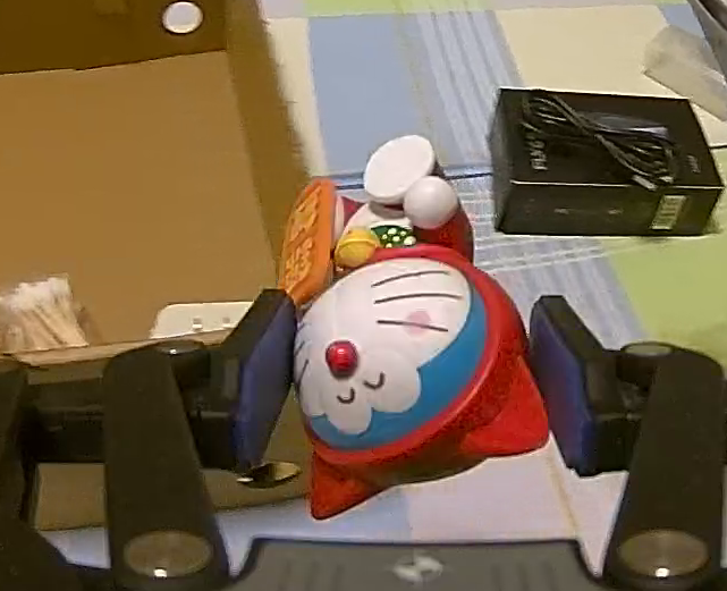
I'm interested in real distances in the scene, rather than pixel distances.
distance from pixel (641, 368) to pixel (674, 517) is roughly 38 mm
Straight-line distance, pixel (186, 474) to pixel (243, 144): 448 mm.
Pixel (34, 258) appears at a camera distance of 443 mm.
Of pixel (87, 84) and pixel (641, 368), the one nearer the lens is pixel (641, 368).
